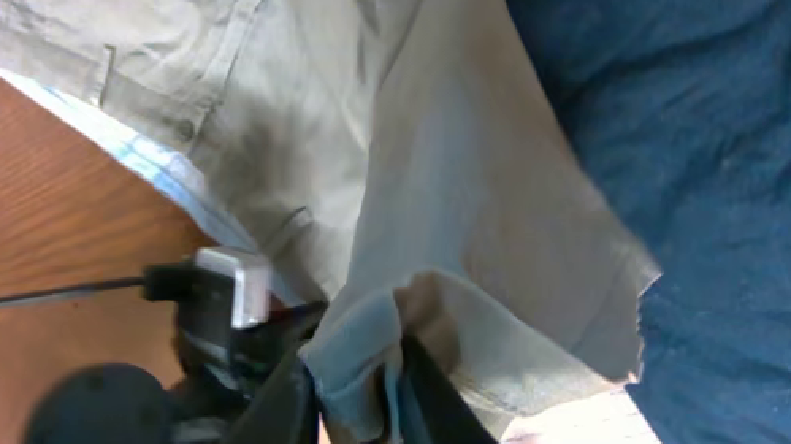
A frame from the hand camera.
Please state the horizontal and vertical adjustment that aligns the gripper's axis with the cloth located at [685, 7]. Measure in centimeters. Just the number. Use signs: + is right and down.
(19.0, -4.5)
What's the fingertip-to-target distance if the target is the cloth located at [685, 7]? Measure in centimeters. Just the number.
30.9
